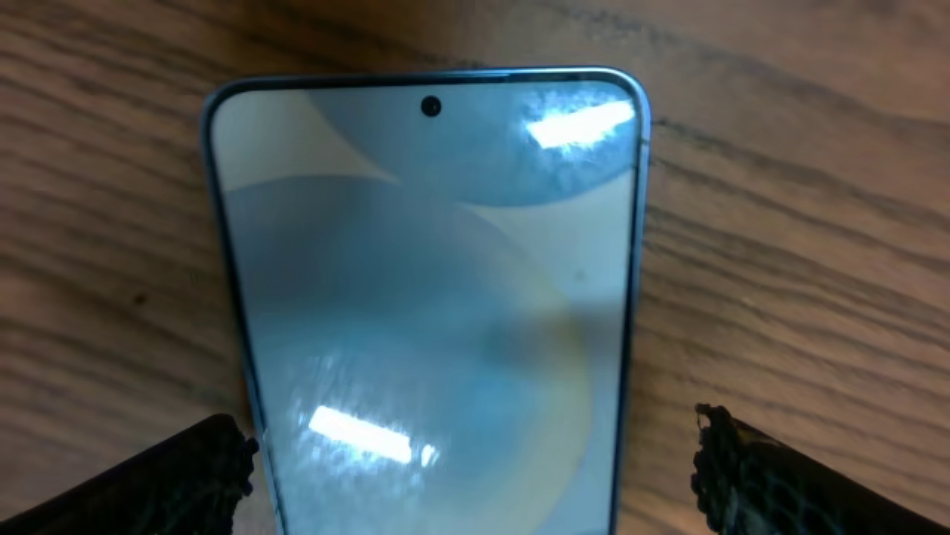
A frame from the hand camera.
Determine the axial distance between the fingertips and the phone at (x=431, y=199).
1.2 centimetres.

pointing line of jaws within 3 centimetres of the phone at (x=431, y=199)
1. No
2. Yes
1

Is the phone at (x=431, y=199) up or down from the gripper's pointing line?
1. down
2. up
2

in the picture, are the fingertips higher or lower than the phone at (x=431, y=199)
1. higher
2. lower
2

